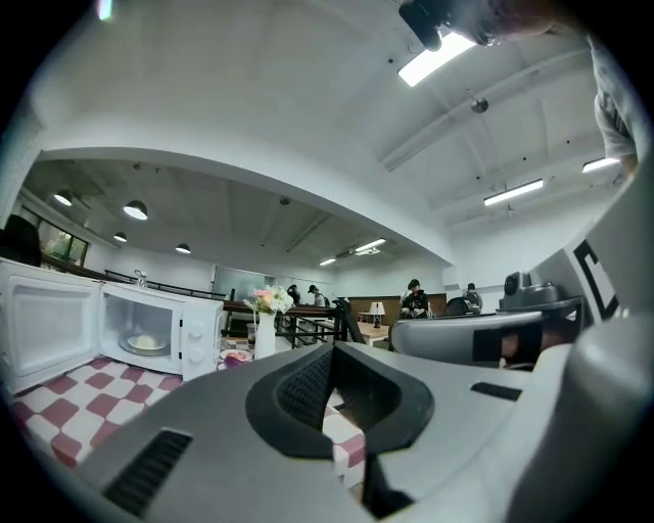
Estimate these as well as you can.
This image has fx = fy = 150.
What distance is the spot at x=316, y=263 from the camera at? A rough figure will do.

Roughly 5.6 m

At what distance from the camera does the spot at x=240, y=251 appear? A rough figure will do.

Roughly 4.4 m

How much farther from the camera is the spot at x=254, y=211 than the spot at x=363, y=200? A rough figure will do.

Roughly 1.5 m

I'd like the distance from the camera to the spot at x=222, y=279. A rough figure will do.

Roughly 4.1 m

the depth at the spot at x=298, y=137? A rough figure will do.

Roughly 1.5 m

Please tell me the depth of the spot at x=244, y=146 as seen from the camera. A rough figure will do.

Roughly 1.2 m

